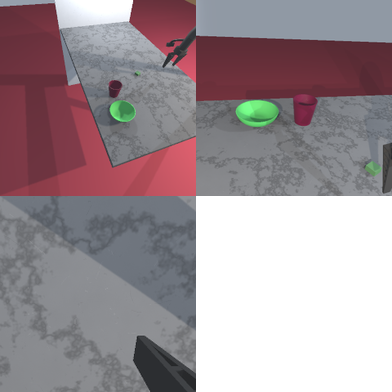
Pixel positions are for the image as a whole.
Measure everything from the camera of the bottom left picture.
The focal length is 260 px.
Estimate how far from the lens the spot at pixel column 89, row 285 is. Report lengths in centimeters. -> Roughly 21.2 centimeters.
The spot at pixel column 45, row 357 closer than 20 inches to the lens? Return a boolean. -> True
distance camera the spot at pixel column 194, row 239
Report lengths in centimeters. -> The spot at pixel column 194, row 239 sits about 22.1 centimeters away.
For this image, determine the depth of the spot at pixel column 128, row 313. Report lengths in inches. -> The depth is 8.8 inches.
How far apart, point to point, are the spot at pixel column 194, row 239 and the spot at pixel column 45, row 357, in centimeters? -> Around 14.9 centimeters, point to point.
